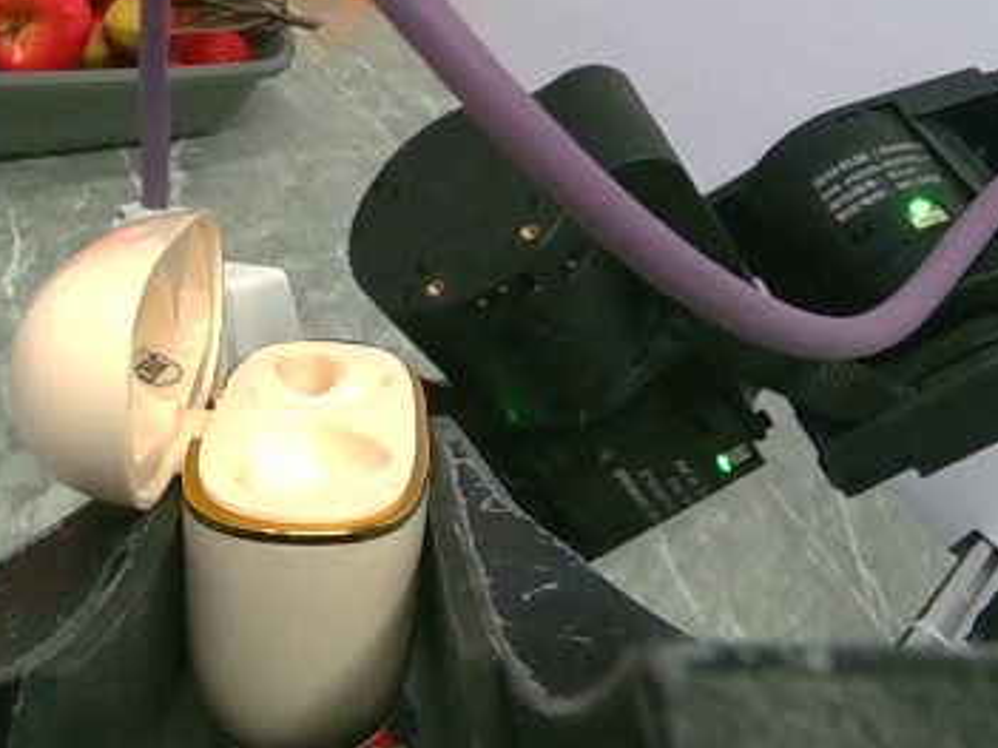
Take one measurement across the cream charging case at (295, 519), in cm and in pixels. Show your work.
Physical size ≈ 5.1 cm
Endpoints: (103, 239), (402, 675)
Apparent size = √((402 − 103)² + (675 − 239)²) = 529 px
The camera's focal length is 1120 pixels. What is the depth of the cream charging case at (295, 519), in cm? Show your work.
Depth = focal length × physical size / apparent size = 1120 × 5.1 / 529 = 10.8 cm
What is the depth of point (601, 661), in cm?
7.3
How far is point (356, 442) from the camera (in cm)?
11.0
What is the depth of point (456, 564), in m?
0.093
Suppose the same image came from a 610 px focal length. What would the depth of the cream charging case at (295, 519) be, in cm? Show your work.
Depth = focal length × physical size / apparent size = 610 × 5.1 / 529 = 5.9 cm
